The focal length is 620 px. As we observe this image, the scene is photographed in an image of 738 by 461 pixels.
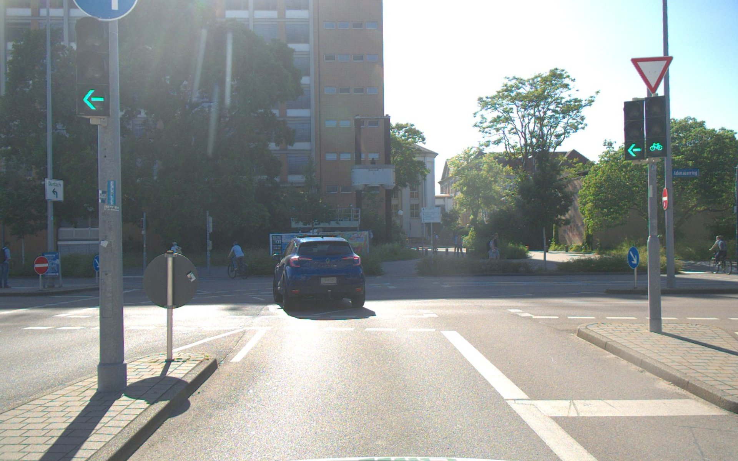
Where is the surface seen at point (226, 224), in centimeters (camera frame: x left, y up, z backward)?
(1058, 18, -4415)

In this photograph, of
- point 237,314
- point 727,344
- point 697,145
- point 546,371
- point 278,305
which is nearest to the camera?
point 546,371

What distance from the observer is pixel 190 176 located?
44.1 meters

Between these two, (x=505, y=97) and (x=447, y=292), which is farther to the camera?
(x=505, y=97)

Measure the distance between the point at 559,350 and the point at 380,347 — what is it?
2366 mm

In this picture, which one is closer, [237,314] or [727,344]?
[727,344]

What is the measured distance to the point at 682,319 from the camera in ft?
34.9

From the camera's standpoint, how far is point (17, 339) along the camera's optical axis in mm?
9803

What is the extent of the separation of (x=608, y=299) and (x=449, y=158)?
56610 millimetres

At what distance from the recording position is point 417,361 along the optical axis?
7.52 metres

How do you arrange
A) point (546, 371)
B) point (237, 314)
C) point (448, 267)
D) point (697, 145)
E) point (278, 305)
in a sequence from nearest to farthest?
point (546, 371) → point (237, 314) → point (278, 305) → point (448, 267) → point (697, 145)

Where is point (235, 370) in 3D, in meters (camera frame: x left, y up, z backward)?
(1.60, -1.57, -7.12)

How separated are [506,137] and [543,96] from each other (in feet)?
26.2

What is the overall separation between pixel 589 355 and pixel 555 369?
101 centimetres

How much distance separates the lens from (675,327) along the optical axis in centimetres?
891

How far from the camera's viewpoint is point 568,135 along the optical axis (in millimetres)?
58847

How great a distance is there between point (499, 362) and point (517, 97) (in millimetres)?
58131

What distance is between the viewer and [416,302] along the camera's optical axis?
14749 millimetres

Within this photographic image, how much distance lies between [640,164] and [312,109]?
43.0 meters

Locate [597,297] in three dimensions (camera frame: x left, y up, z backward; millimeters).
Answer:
(-5571, -1691, -15570)

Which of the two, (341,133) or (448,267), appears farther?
(341,133)

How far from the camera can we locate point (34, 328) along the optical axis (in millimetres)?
11178

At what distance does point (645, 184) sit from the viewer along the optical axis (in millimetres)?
35533
